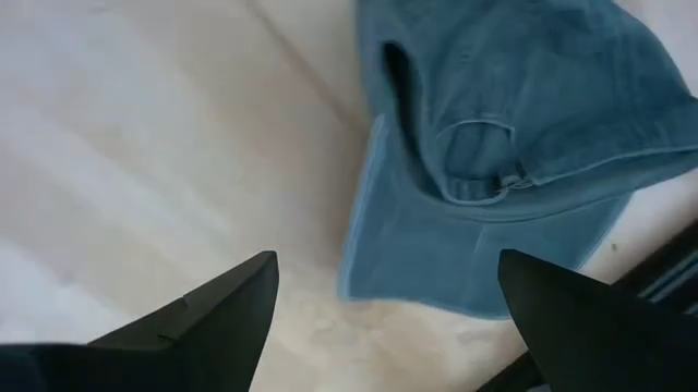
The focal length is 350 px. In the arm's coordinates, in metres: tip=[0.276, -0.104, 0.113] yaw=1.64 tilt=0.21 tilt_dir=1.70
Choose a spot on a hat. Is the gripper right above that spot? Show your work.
Hat: pixel (513, 163)
Where the gripper would land: (327, 168)
Error right in the image: about 0.117 m
Error up in the image: about 0.000 m
Image right, in the arm's axes = (cos(yaw), sin(yaw)) = (cos(1.64), sin(1.64)) = (-0.069, 0.998)
Image up, in the arm's axes = (-sin(yaw), cos(yaw)) = (-0.998, -0.069)
Move = error right * image right + error up * image up = 0.117 * (-0.069, 0.998) + 0.000 * (-0.998, -0.069) = (-0.008, 0.117) m
Target = tip + move = (0.276, -0.104) + (-0.008, 0.117) = (0.268, 0.013) m
Distance to move = sqrt((-0.008)^2 + 0.117^2) = 0.117 m
Lined up (within 0.02 m)? 0.117 >= 0.02, so no
